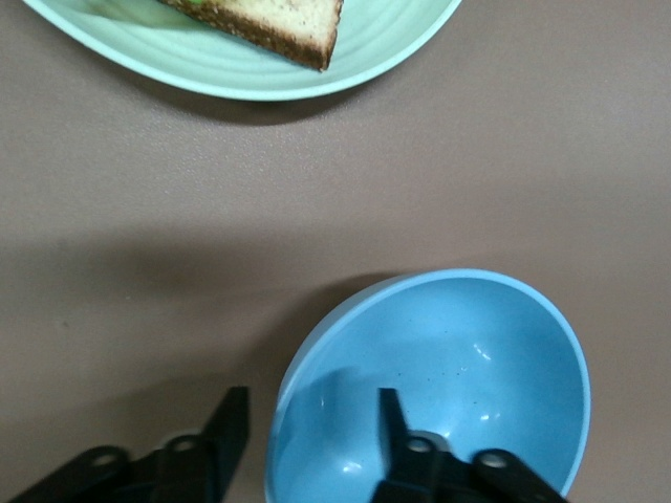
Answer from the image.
camera depth of point <33, 477>: 6.5 in.
more distant of point <553, 236> / point <175, 248>: Point <553, 236>.
camera range to point <350, 62>: 6.4 in.
lens-to-point <126, 412> distance: 6.7 in.
point <42, 405> distance from lens: 6.4 in.
point <380, 227> camera distance: 7.4 in.
point <175, 248>–point <553, 236> distance: 7.4 in.
